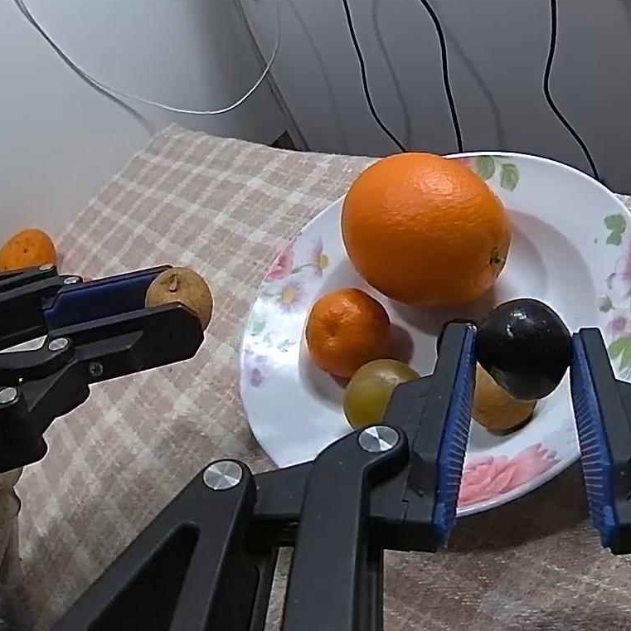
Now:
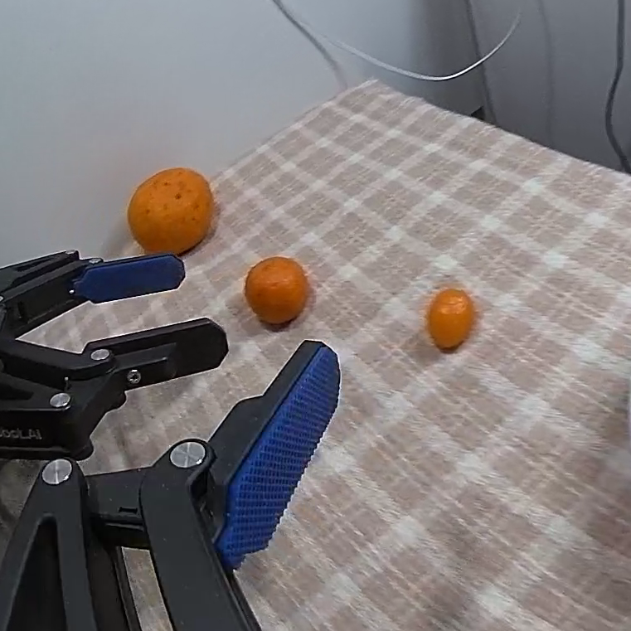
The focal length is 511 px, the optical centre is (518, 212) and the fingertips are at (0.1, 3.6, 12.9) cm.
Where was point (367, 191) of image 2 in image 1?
[150, 215]
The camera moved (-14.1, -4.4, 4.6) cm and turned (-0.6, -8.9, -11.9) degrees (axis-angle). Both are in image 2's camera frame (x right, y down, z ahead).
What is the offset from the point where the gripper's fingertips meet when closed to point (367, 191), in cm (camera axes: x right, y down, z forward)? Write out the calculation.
Same point in image 1: (150, 215)
Lens distortion: too large to triangulate
Depth by eye ≈ 34.8 cm
Right of the camera ≈ -10.6 cm
Down from the camera ≈ -1.5 cm
Offset = (right, down, depth) − fingertips = (-10.6, -1.5, 34.8) − (0.1, 3.6, 12.9) = (-10.7, -5.1, 21.9) cm
Is that point where the fingertips would close? no
